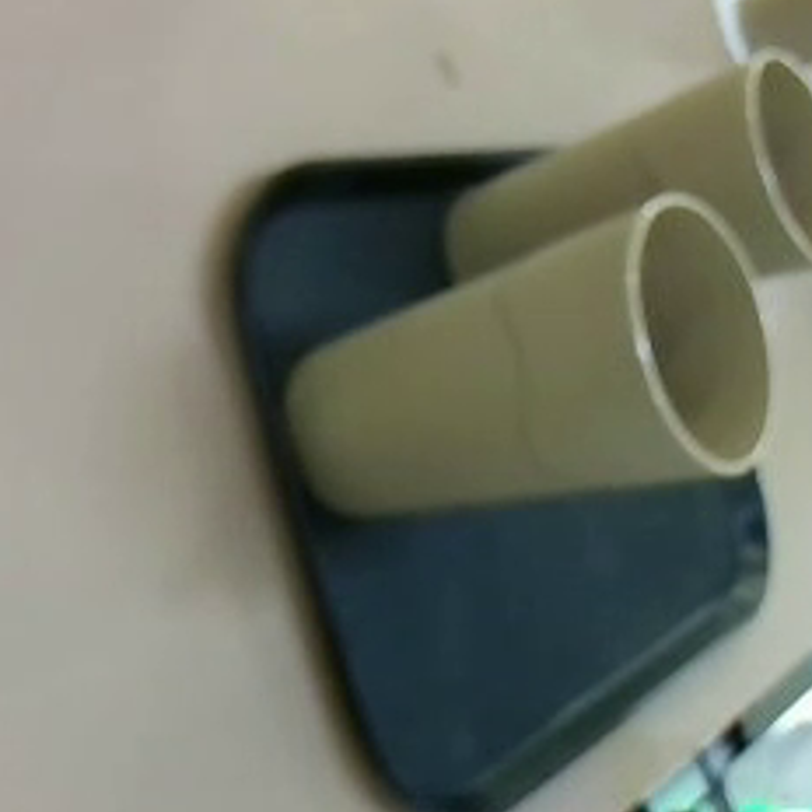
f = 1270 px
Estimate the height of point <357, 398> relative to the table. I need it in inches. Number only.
1.7

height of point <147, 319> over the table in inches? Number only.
0.0

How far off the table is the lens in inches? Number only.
13.2

